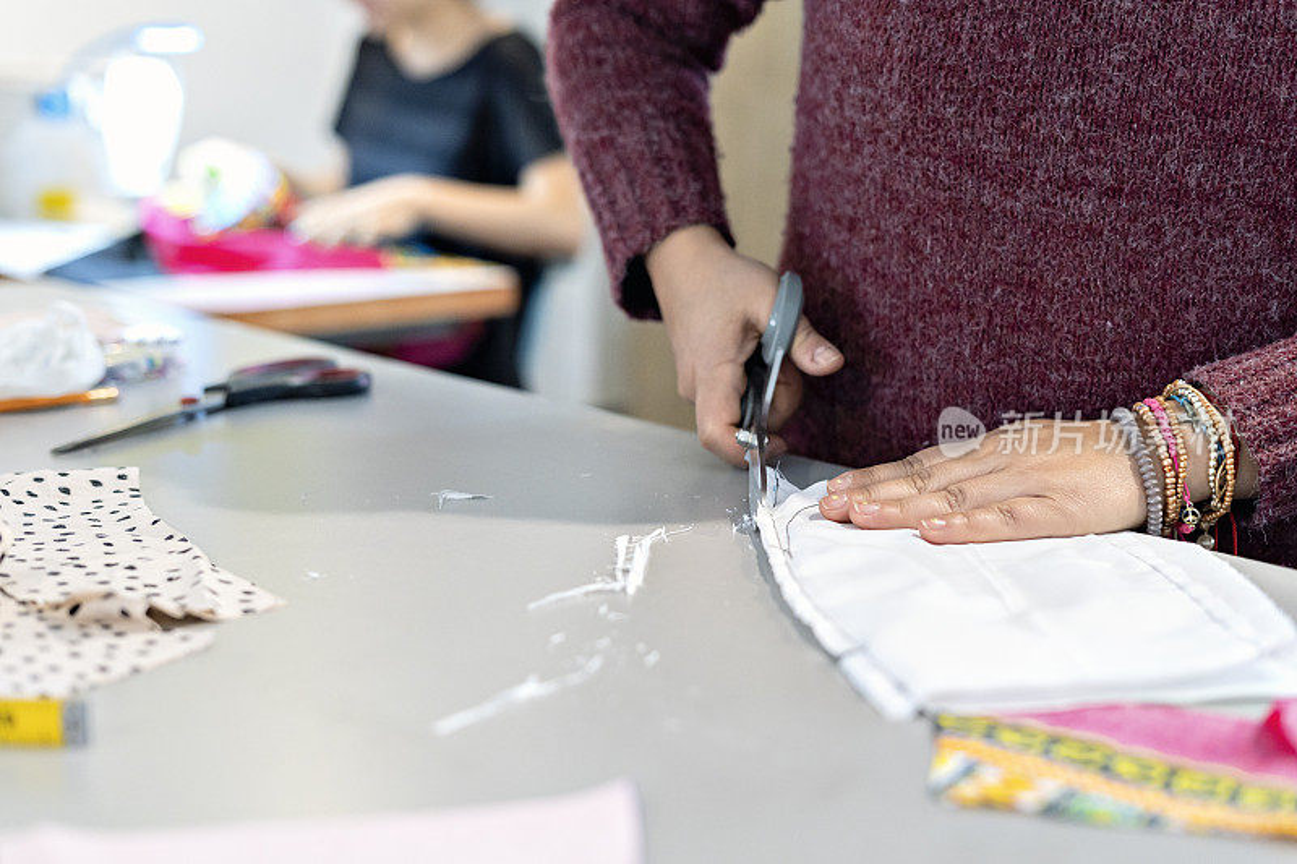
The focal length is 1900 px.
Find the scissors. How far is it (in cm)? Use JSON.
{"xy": [245, 393], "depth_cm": 129.9}
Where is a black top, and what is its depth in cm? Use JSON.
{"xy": [451, 124], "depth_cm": 260.2}
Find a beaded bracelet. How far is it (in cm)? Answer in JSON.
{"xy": [1215, 446], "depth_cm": 104.4}
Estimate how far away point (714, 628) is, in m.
0.94
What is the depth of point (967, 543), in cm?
101.4
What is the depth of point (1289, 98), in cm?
109.6
